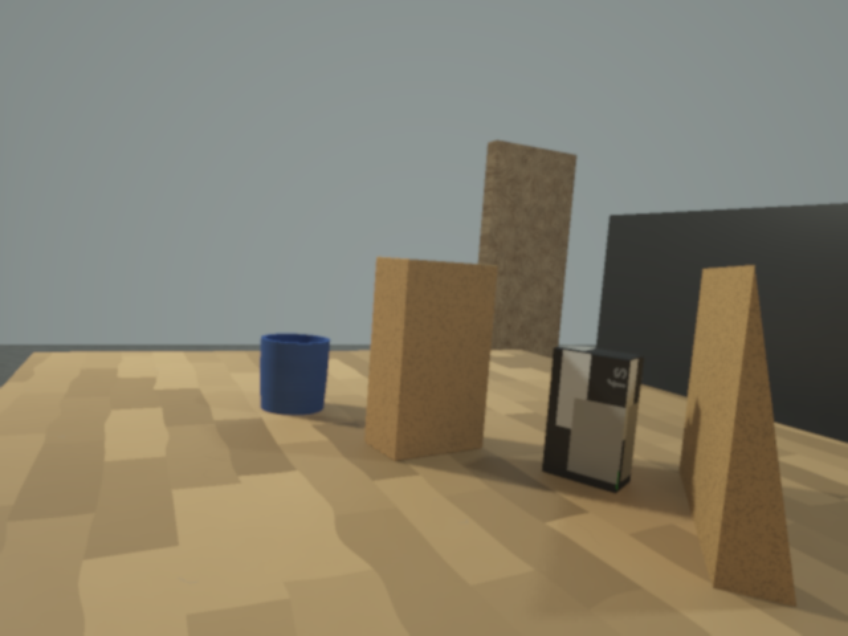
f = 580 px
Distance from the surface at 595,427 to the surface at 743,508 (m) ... 0.110
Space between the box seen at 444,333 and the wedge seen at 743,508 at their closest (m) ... 0.126
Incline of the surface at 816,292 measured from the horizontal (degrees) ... 90
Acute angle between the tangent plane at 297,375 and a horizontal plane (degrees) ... 88
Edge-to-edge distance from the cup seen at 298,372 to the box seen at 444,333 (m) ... 0.073
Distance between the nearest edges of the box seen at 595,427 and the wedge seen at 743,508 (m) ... 0.031
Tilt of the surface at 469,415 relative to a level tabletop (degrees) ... 90
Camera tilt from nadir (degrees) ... 84
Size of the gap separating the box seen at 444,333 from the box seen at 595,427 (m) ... 0.049
